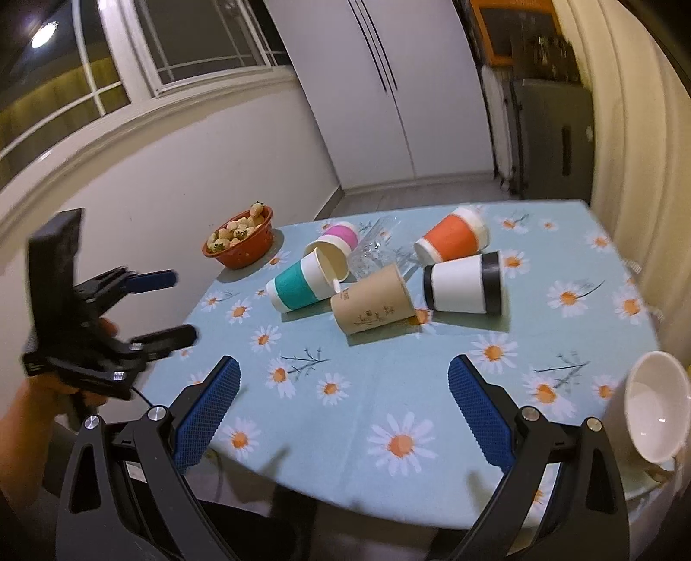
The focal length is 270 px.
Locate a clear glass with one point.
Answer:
(373, 252)

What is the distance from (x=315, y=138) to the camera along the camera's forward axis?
1464 mm

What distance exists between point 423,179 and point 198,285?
1387mm

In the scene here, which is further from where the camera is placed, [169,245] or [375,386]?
[169,245]

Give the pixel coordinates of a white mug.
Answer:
[652, 408]

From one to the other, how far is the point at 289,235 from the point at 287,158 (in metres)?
0.856

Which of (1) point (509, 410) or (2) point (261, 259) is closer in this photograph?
(1) point (509, 410)

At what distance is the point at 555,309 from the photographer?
24.0cm

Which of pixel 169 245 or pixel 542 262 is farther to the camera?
pixel 169 245

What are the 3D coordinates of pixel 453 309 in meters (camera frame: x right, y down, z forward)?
(0.125, 0.025, 0.278)

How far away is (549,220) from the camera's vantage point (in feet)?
1.125

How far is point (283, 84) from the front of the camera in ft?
3.781

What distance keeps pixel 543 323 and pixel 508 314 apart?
46 mm

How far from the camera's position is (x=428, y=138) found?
1.304 meters

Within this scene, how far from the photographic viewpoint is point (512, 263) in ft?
1.030

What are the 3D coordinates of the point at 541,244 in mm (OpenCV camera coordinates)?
(302, -64, 316)

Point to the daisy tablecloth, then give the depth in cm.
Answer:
[388, 389], 25.9 cm

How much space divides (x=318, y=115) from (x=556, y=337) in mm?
1650

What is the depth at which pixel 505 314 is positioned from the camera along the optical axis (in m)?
0.267

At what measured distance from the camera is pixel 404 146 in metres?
1.391
